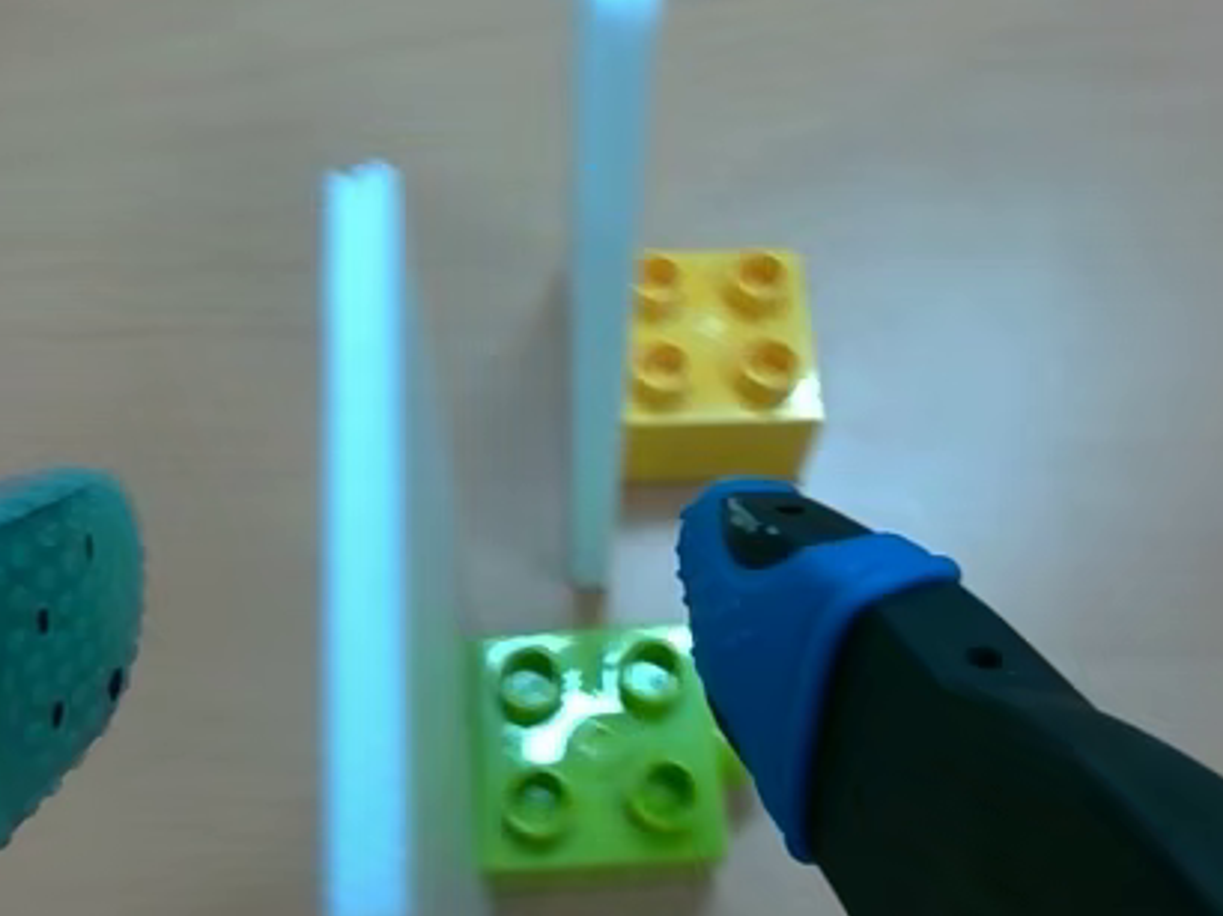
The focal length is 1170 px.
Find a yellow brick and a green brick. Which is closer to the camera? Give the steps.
Yellow brick: at (717, 338), depth ~ 18.2 cm
Green brick: at (592, 750), depth ~ 16.0 cm
Compare the depths: 16.0 < 18.2
Closer to the camera: green brick
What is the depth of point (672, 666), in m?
0.16
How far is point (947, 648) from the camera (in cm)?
9.6
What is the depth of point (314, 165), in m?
0.24
